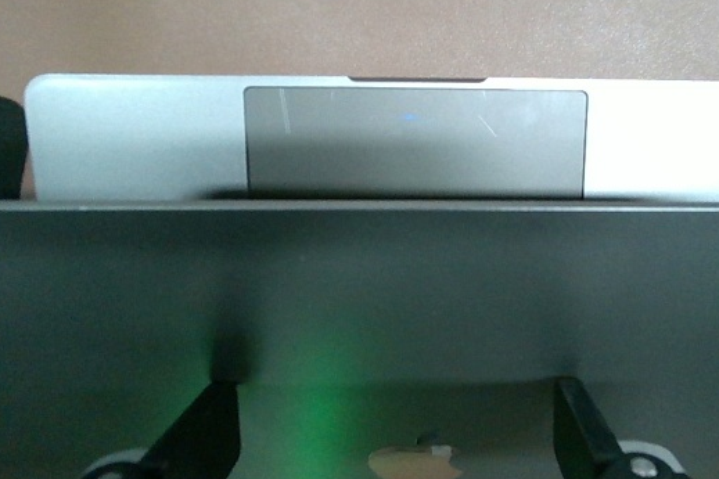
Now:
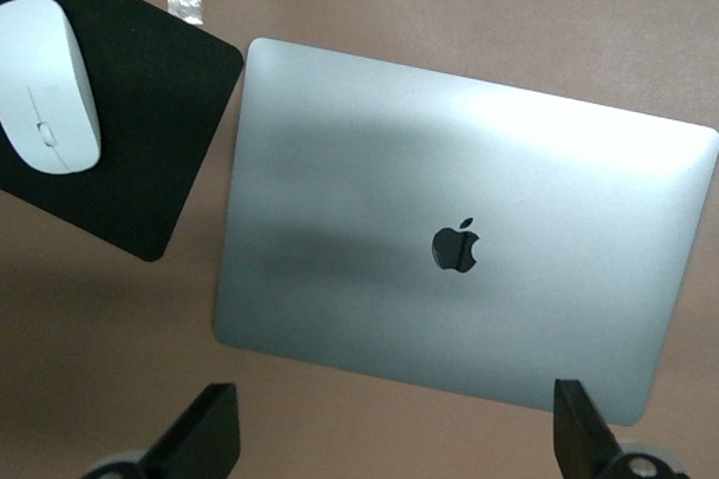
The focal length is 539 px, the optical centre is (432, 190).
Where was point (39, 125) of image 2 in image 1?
out of view
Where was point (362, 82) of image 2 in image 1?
[219, 117]
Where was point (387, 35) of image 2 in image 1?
[245, 36]
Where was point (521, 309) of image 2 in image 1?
hidden
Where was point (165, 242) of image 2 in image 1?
out of view
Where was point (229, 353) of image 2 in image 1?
out of view
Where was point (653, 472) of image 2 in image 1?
on the gripper
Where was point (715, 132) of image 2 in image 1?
out of view
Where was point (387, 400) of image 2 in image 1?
out of view
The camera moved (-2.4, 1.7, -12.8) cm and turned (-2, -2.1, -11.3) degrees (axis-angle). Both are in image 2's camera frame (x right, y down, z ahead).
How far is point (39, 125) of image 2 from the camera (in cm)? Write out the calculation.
Same point in image 1: out of view, so can't triangulate
Depth by eye ≈ 33.7 cm
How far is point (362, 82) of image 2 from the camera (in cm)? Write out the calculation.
Same point in image 1: (219, 117)
Lens distortion: small
Without the rotation = (219, 117) rotated by (2, 2.1, 11.3) degrees = (260, 61)
Parallax in x = 260 − 362 = -102 px
Pixels from centre = 260 − 432 = -172 px
Depth = (focal length × move right − pixels from centre × move ahead) / parallax = (539 × (-2.4) − (-172) × (-12.8)) / (-102) = (-1293.6 − 2201.6) / (-102) = -3495.2 / (-102) = 34.3 cm
